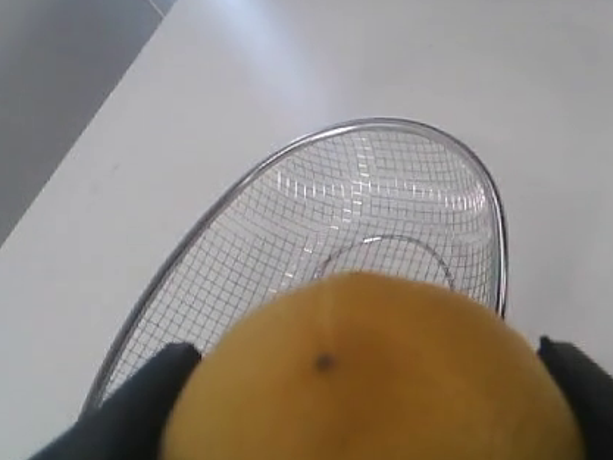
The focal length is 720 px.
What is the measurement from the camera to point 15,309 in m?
0.598

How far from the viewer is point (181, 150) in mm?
614

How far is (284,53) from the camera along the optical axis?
2.053ft

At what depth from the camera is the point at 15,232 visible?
0.663 meters

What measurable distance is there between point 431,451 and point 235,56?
0.616m

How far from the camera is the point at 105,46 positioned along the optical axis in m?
1.107

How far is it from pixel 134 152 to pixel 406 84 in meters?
0.255

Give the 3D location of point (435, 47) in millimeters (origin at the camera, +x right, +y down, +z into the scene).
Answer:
(98, -138, 539)

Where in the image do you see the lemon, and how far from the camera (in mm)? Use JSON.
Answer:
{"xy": [371, 441], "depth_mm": 76}

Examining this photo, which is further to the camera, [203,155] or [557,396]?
[203,155]

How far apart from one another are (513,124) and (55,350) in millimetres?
363

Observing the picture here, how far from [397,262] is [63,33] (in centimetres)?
79.0

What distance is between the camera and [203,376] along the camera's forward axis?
0.093 m

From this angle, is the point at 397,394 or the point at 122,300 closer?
the point at 397,394

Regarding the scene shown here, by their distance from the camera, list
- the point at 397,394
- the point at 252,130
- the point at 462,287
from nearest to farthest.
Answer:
the point at 397,394 → the point at 462,287 → the point at 252,130

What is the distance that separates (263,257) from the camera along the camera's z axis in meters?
0.469

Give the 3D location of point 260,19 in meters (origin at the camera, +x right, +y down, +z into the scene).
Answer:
(-0.042, -0.197, 0.675)

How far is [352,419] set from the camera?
0.254ft
